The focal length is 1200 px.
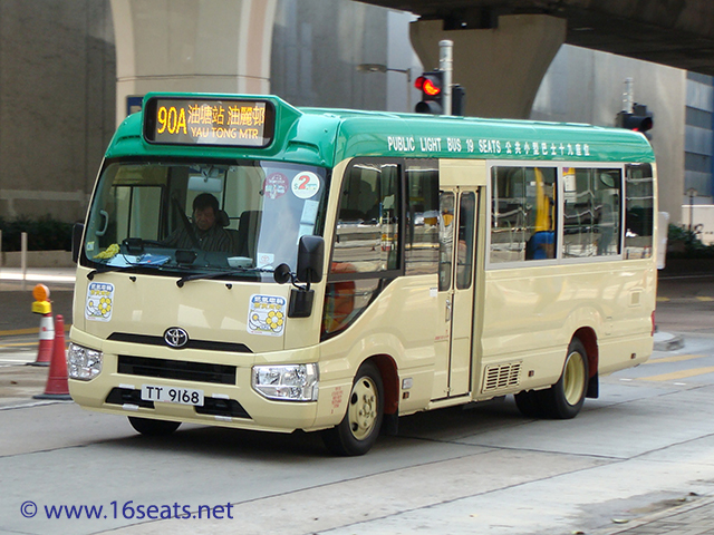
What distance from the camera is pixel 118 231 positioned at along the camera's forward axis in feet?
28.8

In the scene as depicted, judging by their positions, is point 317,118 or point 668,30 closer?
point 317,118

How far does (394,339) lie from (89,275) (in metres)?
2.29

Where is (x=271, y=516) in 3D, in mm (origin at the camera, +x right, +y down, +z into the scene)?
(-477, 1395, 6695)

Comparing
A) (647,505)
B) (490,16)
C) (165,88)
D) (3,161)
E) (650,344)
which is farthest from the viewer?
(3,161)

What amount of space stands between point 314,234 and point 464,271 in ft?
6.71

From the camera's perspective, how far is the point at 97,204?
893cm

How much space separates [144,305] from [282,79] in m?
36.1

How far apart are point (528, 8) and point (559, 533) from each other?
25736mm

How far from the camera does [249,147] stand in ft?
27.9

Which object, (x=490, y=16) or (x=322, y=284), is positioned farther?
(x=490, y=16)

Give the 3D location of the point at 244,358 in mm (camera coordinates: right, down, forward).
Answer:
(-763, 618, 8141)

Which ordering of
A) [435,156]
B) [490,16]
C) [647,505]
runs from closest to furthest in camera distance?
[647,505] < [435,156] < [490,16]

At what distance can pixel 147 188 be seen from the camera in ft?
28.9

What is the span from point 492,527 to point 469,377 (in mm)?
3390

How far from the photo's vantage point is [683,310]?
2788 cm

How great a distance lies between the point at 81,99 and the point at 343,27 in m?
11.4

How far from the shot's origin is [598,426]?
11.0 m

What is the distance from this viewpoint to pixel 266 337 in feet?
26.6

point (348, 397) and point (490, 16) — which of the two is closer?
point (348, 397)

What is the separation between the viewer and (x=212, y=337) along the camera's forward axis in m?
8.25

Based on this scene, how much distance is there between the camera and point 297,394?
26.5 ft

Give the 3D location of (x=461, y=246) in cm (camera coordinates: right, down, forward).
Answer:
(86, -17, 981)
